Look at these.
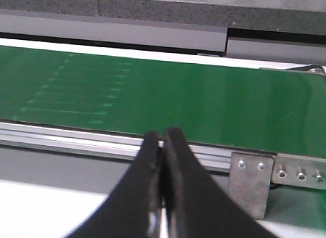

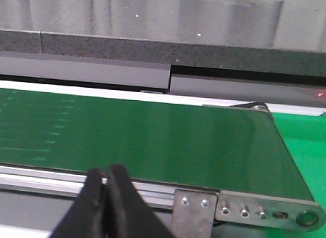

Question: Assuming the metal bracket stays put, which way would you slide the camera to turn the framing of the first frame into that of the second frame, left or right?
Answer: Right

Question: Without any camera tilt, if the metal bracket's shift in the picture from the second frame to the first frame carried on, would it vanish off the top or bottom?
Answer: Top

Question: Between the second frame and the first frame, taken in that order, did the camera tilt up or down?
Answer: Down

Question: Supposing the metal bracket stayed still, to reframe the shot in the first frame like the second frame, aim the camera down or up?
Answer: Up

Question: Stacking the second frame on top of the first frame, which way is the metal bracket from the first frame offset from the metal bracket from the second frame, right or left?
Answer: Right

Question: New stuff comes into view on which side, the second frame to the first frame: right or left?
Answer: Left

